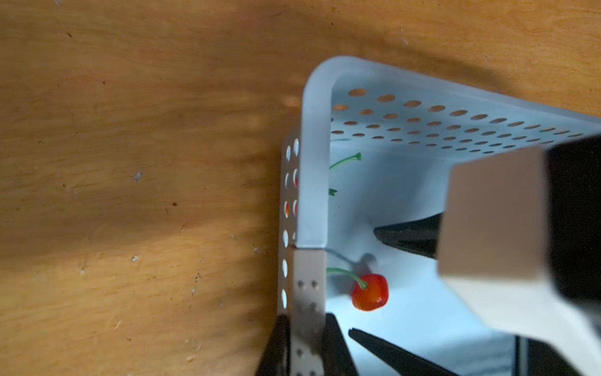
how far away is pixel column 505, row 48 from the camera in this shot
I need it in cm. 28 cm.
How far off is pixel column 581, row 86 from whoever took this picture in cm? 33 cm.
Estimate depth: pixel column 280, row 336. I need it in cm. 8 cm.
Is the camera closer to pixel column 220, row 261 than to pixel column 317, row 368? Nope.
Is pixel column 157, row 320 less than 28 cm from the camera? Yep.
